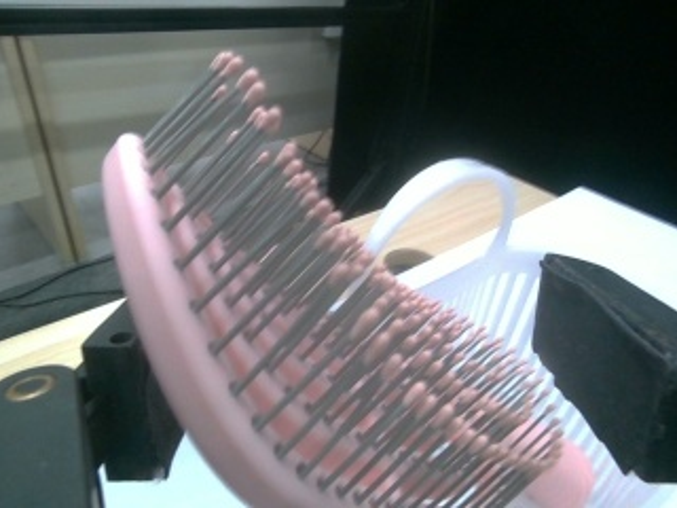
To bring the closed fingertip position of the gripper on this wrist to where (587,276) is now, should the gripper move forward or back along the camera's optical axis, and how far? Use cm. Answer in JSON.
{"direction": "back", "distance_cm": 2.4}

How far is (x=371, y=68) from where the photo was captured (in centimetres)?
126.8

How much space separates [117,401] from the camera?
7.0 centimetres

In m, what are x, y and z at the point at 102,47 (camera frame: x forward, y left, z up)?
(1.111, 0.580, 0.507)

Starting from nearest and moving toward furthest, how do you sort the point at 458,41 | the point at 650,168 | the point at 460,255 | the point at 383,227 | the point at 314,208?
the point at 314,208
the point at 383,227
the point at 460,255
the point at 650,168
the point at 458,41

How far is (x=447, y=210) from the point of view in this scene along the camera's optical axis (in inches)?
18.85

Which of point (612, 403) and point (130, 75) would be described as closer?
point (612, 403)

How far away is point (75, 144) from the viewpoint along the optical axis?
1.179 meters

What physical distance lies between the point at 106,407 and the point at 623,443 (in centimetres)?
8.5

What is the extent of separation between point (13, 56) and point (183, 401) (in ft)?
4.093

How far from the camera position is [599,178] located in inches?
45.12

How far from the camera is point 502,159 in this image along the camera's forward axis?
1.354 metres

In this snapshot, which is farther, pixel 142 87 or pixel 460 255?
pixel 142 87

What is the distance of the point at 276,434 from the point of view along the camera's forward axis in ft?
0.201

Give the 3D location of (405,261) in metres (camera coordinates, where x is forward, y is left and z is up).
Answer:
(0.381, -0.055, -0.006)

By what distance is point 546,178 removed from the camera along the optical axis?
125.9cm

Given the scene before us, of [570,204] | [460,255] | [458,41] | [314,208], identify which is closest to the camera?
[314,208]

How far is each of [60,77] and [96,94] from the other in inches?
3.54

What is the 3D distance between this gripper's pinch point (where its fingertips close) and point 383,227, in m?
0.034

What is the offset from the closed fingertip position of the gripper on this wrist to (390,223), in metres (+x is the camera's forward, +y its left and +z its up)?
(0.029, -0.008, 0.017)

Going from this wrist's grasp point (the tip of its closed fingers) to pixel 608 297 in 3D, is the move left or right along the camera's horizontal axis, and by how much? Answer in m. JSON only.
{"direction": "right", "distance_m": 0.040}

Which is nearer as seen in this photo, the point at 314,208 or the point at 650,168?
the point at 314,208

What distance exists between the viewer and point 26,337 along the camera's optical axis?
281 mm

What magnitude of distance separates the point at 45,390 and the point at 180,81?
4.554 ft

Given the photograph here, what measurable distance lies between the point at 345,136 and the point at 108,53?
0.658 m

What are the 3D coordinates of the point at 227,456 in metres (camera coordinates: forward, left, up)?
(0.058, 0.014, -0.026)

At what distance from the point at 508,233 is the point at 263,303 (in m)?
0.160
